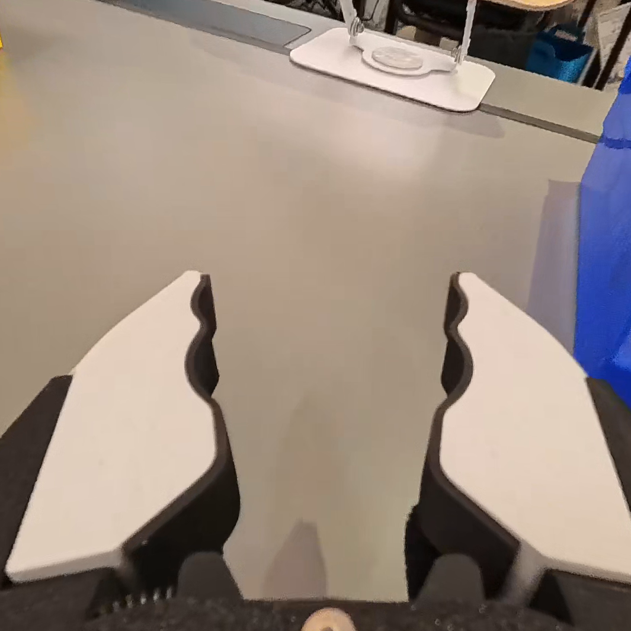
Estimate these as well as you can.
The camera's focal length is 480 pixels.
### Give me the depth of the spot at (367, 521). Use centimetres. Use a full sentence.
In this image, the depth of the spot at (367, 521) is roughly 20 cm.

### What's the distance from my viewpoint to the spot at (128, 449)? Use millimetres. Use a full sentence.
The depth of the spot at (128, 449) is 76 mm.

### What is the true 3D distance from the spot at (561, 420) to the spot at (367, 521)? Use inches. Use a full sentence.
Between the spot at (561, 420) and the spot at (367, 521), the distance is 5 in.

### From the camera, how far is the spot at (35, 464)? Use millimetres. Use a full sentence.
The spot at (35, 464) has a depth from the camera of 74 mm.

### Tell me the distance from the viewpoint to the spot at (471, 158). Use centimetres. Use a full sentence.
The distance between the lens and the spot at (471, 158) is 43 cm.

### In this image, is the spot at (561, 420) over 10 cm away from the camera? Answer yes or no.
no

